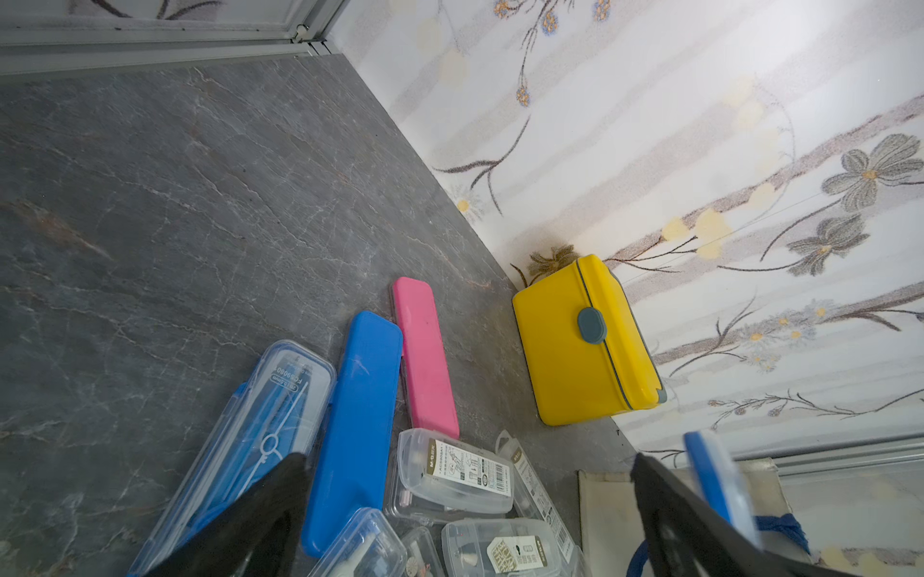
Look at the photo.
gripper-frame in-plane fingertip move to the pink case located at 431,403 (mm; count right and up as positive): (-35, -135)
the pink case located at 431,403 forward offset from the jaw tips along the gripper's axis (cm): 15
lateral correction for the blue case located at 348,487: left
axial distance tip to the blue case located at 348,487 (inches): 3
